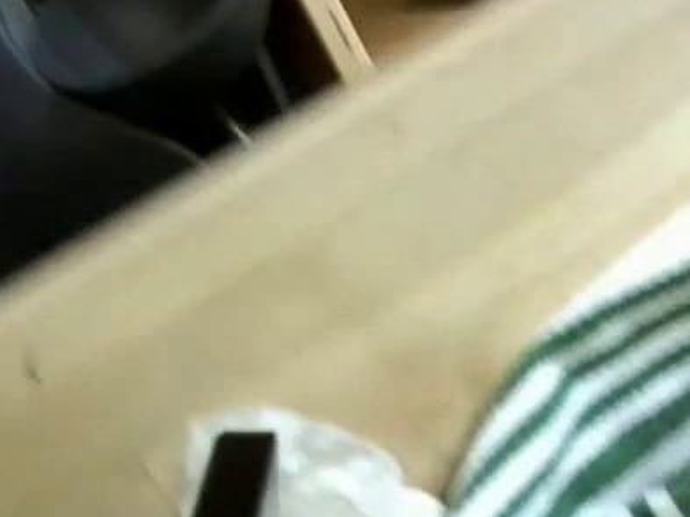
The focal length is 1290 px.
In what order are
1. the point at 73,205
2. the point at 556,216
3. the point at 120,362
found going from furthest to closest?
1. the point at 73,205
2. the point at 556,216
3. the point at 120,362

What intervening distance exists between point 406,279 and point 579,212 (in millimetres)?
51

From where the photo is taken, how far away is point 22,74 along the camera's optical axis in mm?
396

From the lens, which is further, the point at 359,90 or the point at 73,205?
the point at 73,205

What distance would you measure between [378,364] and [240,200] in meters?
0.06

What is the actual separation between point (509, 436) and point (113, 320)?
0.11m

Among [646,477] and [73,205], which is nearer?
[646,477]

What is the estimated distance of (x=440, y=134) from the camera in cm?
32.9

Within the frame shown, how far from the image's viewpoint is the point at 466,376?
0.34m

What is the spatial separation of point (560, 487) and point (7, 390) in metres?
0.15

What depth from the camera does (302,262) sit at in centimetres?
32.2

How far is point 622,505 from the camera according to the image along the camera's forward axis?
0.36 m

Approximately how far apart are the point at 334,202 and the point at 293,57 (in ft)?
0.34

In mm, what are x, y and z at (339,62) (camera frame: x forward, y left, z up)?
(410, 2, 61)

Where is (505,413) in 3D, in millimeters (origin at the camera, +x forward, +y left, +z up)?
(339, -42, -41)

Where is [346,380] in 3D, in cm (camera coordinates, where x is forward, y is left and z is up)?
(33.0, 0.0, -3.1)

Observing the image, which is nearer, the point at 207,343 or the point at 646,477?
the point at 207,343

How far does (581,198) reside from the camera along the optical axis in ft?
1.13

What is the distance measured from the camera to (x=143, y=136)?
399 mm

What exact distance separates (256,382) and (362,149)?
64mm

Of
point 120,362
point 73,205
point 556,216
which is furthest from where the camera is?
point 73,205

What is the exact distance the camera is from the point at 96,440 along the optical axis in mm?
312

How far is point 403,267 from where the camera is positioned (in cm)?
33.0
